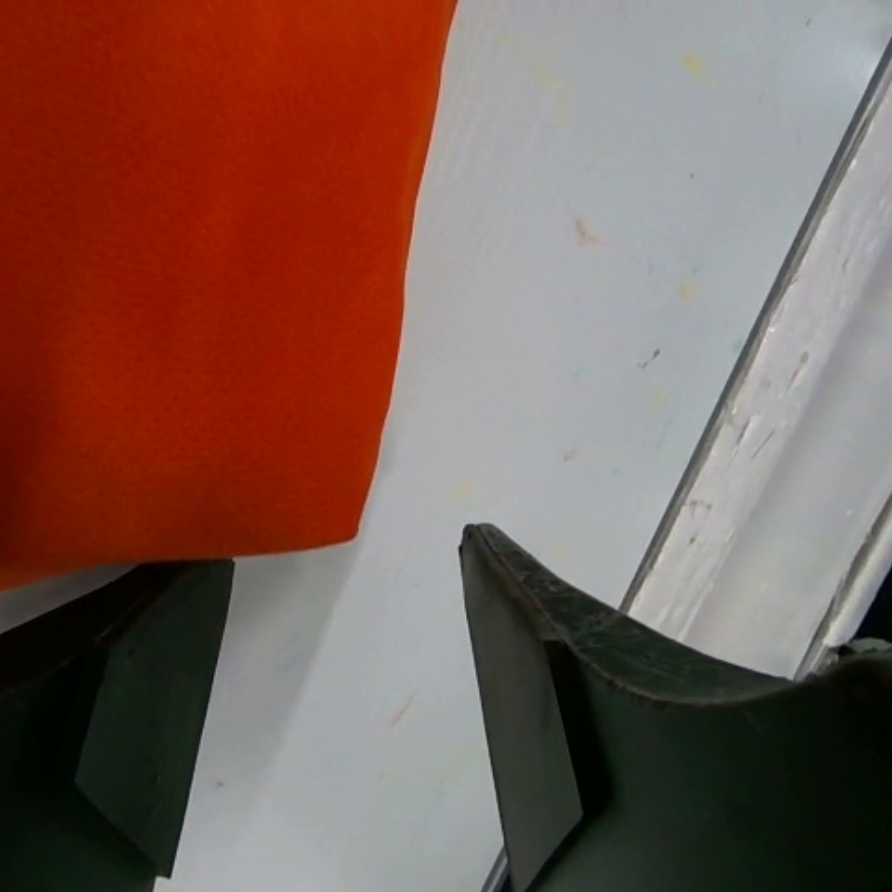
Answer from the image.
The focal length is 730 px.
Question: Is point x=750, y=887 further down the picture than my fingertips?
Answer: Yes.

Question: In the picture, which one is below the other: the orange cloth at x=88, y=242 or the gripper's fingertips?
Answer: In the picture, the gripper's fingertips are below the orange cloth at x=88, y=242.

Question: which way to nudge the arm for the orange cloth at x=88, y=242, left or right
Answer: I'd say left.

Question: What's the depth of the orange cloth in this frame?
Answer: 8.8 cm or so.

